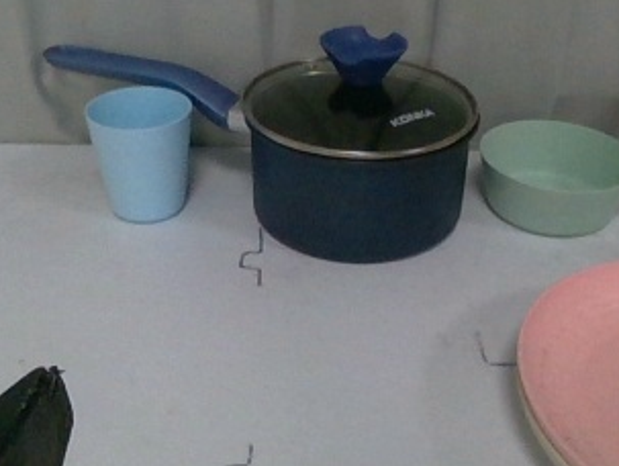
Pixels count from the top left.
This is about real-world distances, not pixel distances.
distance from the spot at <162, 448> to the spot at <383, 13> is roughly 0.36 m
The depth of the spot at <413, 127> exceeds that of the spot at <162, 448> by 0.11 m.
distance from the spot at <352, 15> to the spot at <383, 377> is roughly 0.29 m
The picture puts the spot at <383, 13> at a depth of 0.62 m.
